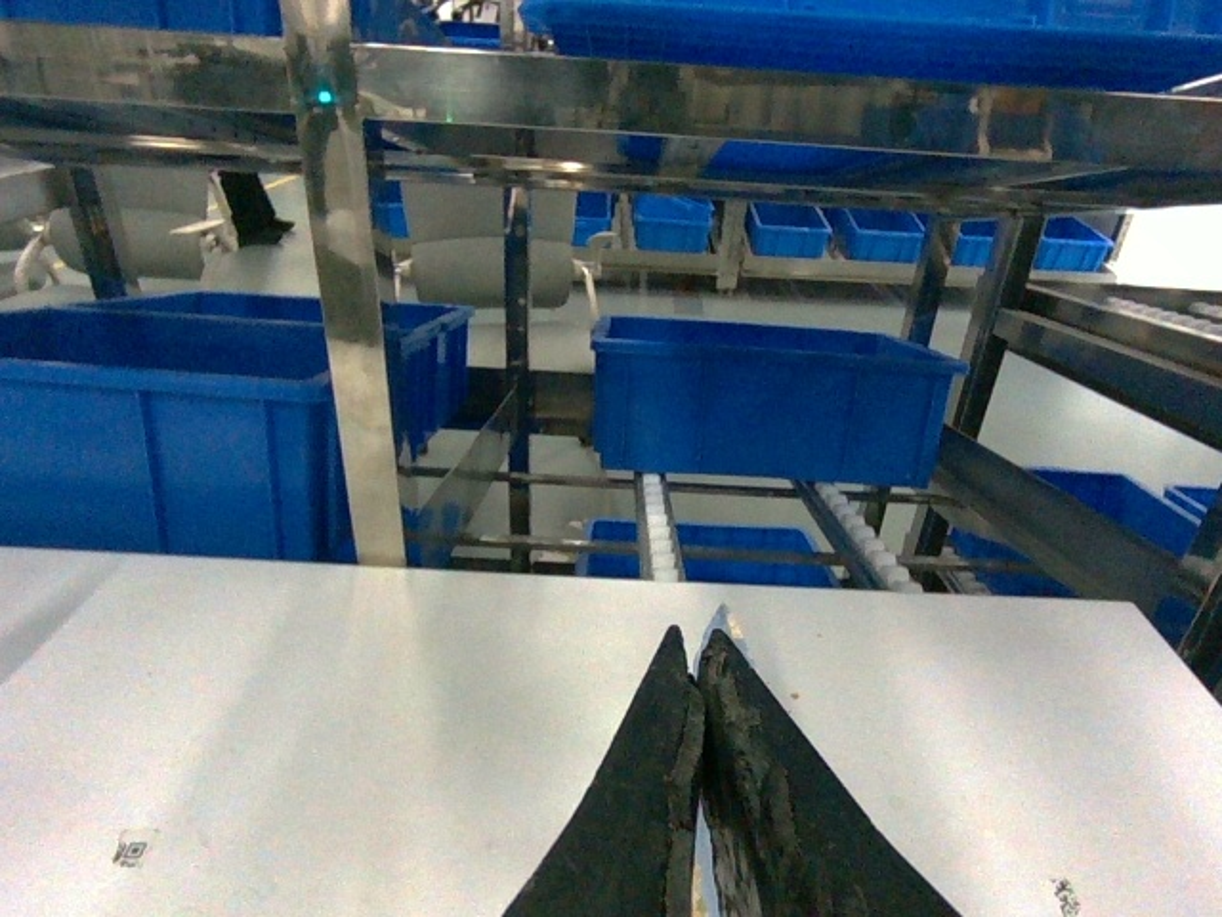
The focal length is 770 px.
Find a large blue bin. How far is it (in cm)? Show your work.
Pixel: (694, 396)
Endpoints: (597, 391), (944, 411)
Span in the image = sqrt((944 - 597)^2 + (411 - 391)^2) = 348 px
Physical span ≈ 43.4 cm
Depth = focal length * physical span / span in the image = 770 * 43.4 / 348 = 96.0 cm
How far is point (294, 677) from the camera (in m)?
0.469
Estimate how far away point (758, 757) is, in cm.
7.5
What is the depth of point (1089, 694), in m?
0.498
